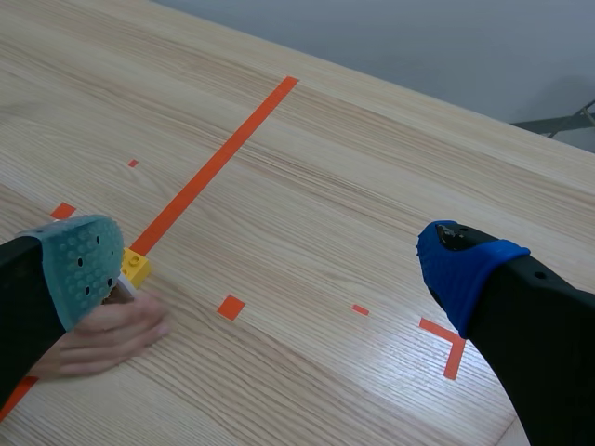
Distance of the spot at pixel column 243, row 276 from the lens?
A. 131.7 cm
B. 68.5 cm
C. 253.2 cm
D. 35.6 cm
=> D.
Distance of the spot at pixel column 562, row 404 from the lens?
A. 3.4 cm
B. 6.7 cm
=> B.
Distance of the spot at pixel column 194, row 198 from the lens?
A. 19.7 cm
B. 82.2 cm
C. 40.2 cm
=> C.
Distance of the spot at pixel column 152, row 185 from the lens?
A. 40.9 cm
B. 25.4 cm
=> A.
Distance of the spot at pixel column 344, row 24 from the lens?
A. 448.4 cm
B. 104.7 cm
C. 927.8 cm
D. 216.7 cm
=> B.
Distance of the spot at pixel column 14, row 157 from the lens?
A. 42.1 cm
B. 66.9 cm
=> A.
